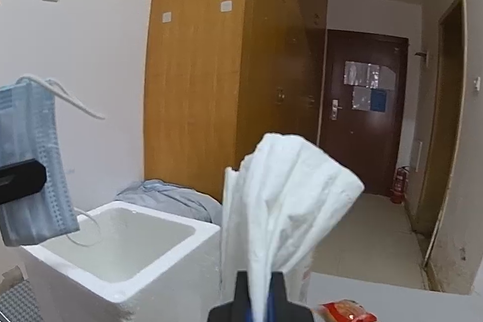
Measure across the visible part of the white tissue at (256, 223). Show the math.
Physical span ≈ 4.3 cm
Edge pixels: (223, 201), (306, 256)
Span in the image = √((306 - 223)² + (256 - 201)²) = 100 px
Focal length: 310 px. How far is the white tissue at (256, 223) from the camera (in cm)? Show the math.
Distance from the camera = focal length × physical span / span in the image = 310 × 4.3 / 100 = 13.3 cm
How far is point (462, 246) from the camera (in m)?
1.372
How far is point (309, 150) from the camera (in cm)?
16.2
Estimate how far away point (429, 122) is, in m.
2.519
